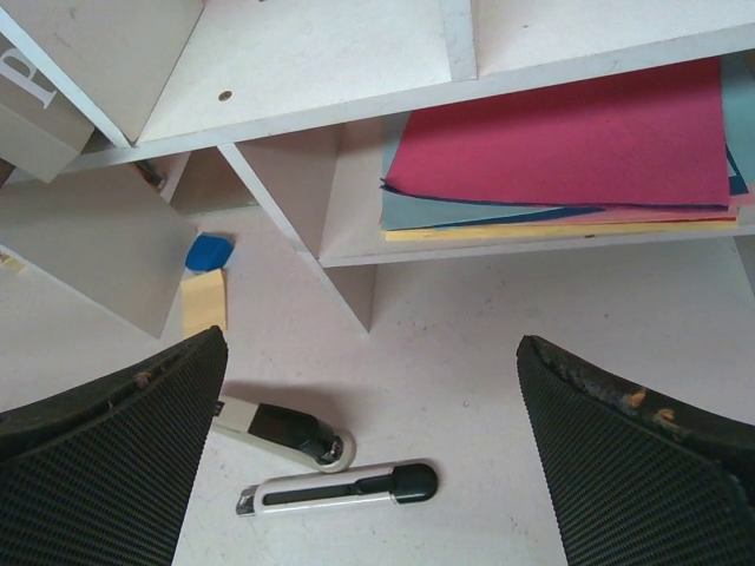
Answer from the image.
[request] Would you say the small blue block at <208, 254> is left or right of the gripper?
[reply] My answer: left.
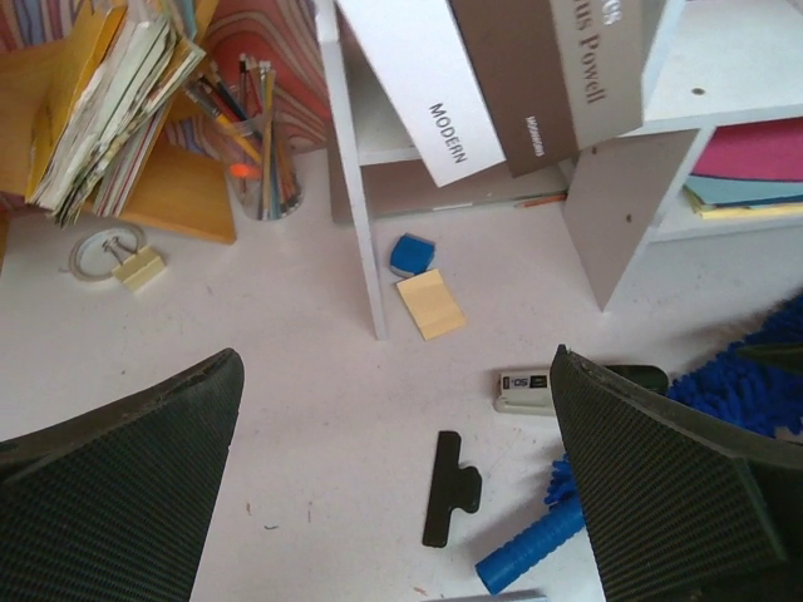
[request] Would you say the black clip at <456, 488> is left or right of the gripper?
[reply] My answer: right.
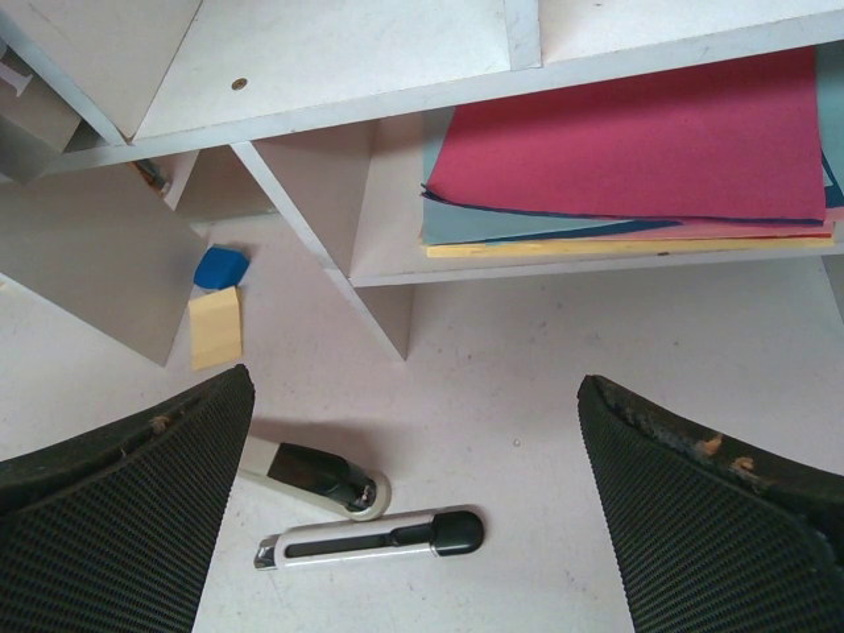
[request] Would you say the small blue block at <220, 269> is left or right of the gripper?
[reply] My answer: left.
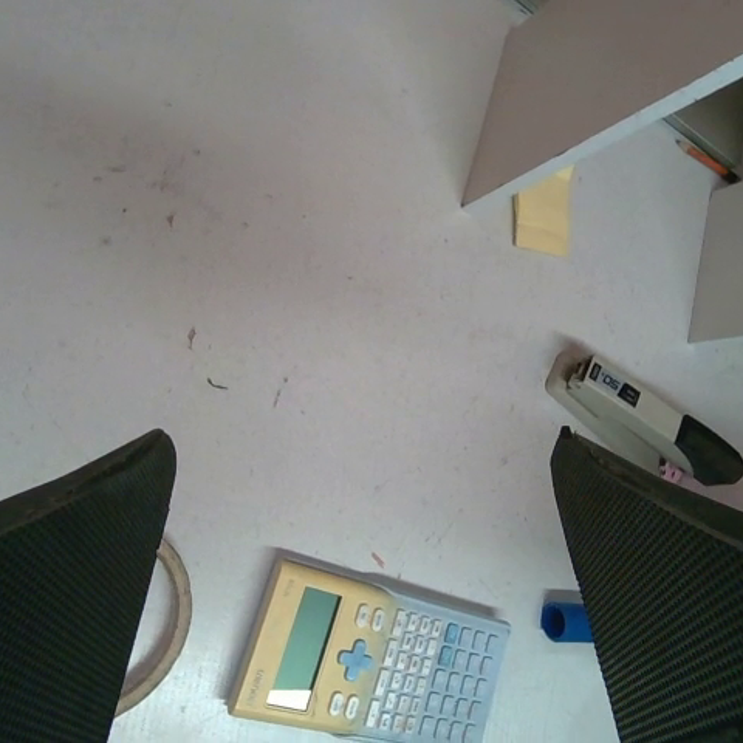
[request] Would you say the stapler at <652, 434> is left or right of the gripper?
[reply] My answer: right.
